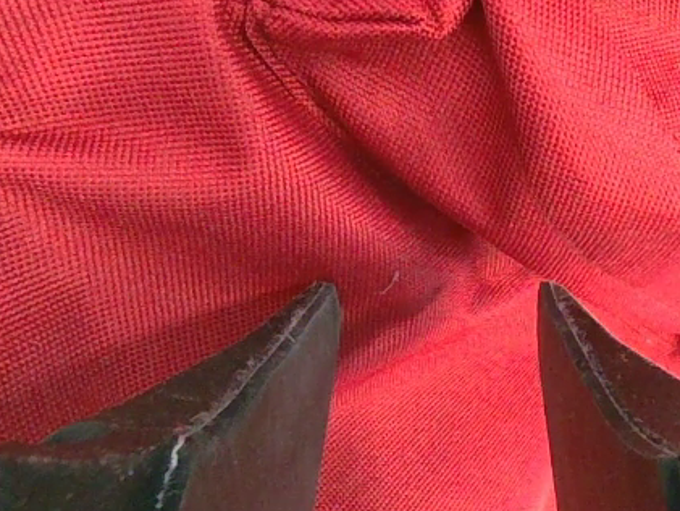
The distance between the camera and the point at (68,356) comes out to 13.2 centimeters.
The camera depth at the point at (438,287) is 15.9 centimeters.
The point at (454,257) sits 15.7 centimeters from the camera.
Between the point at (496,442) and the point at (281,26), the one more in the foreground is the point at (281,26).
